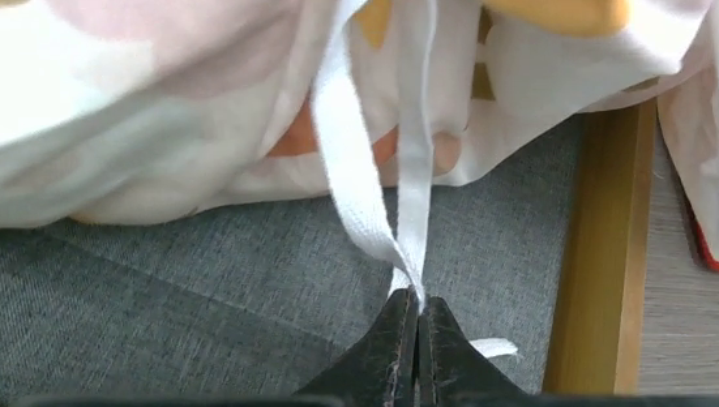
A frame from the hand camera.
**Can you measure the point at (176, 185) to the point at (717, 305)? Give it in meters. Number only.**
0.351

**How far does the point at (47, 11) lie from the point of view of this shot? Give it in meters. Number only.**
0.094

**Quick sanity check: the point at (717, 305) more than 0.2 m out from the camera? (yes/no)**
yes

